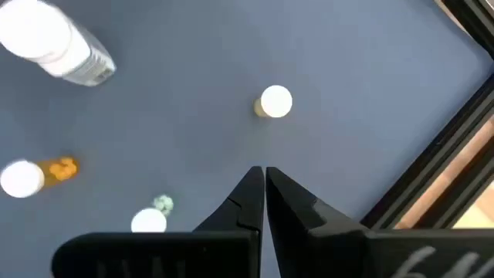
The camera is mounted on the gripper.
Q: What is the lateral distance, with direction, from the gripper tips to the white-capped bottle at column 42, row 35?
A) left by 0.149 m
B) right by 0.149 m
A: A
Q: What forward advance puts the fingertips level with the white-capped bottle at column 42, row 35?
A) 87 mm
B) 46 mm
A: A
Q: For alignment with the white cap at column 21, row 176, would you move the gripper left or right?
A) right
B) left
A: B
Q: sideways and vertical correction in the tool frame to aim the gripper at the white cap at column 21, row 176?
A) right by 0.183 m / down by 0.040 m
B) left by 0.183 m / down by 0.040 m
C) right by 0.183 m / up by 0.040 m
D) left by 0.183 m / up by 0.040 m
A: B
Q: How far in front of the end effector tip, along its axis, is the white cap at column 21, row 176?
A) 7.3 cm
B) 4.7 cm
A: A
